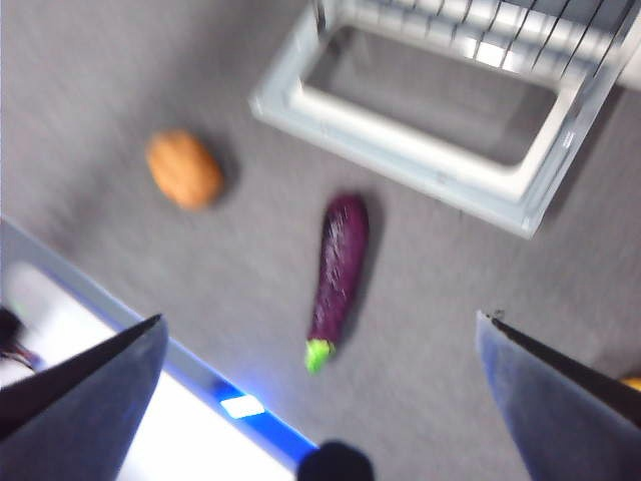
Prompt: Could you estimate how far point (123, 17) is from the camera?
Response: Approximately 57.8 cm.

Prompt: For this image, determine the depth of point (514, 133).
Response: Approximately 42.6 cm.

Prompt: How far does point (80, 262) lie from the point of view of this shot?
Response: Approximately 52.8 cm.

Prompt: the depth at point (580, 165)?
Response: Approximately 40.6 cm.

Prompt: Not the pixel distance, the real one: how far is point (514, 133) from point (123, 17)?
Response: Approximately 49.7 cm.

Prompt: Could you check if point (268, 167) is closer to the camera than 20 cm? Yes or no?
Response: No.

